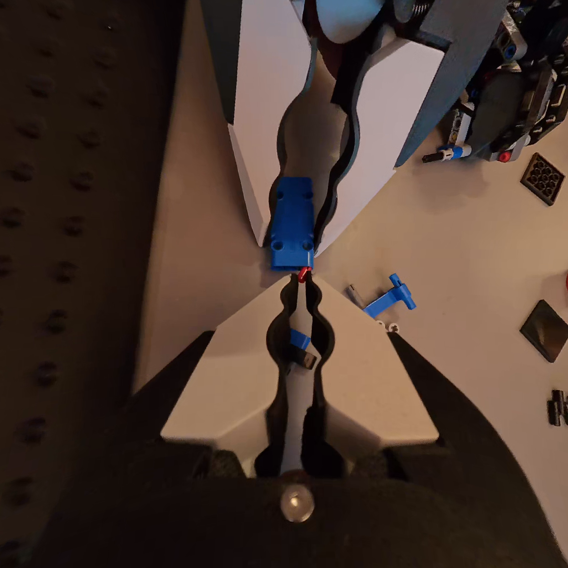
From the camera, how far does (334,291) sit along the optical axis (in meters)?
0.115

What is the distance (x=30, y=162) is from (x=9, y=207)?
23mm

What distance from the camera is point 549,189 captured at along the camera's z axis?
218 millimetres

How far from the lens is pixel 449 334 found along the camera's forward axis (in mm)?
178

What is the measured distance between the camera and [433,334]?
0.579ft

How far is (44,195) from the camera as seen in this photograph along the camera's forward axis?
0.138 metres

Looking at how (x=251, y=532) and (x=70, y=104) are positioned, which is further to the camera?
(x=70, y=104)

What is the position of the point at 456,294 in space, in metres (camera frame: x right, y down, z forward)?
(0.117, 0.008, 0.186)

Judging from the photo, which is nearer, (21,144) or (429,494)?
(429,494)

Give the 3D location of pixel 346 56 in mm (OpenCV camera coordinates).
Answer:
(27, -96, 129)

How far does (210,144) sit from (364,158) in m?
0.099

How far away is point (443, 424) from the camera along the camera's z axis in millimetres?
62

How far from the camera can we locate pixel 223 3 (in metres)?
0.097

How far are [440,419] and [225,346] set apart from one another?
6.1cm

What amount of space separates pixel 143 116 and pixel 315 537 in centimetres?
18.8

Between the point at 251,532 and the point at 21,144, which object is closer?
the point at 251,532

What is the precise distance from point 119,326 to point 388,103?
148 millimetres

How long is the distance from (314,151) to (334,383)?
0.527ft

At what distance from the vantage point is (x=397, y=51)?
0.330ft

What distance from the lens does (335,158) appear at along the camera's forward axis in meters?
0.192

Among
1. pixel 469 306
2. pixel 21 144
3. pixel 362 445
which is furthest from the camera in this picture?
pixel 469 306

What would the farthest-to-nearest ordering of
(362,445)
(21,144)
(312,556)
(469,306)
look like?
(469,306) > (21,144) > (362,445) > (312,556)

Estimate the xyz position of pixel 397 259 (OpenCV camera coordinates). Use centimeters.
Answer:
(7.5, -1.5, 18.4)
